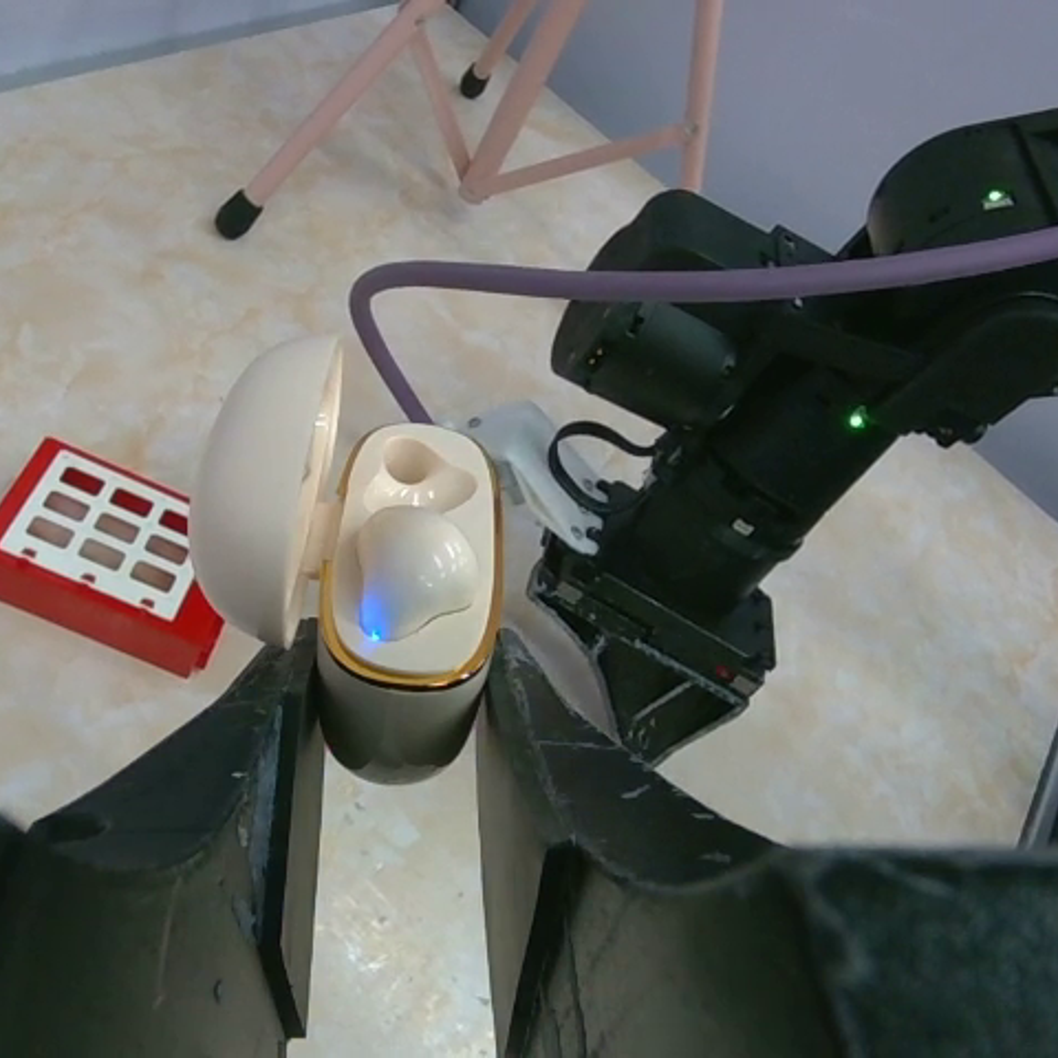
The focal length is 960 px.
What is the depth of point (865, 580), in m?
0.587
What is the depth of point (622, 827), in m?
0.079
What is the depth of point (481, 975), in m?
0.374
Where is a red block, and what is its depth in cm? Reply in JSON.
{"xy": [80, 549], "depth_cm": 37.7}
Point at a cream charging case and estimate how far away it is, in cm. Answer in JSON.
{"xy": [397, 541], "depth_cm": 11.6}
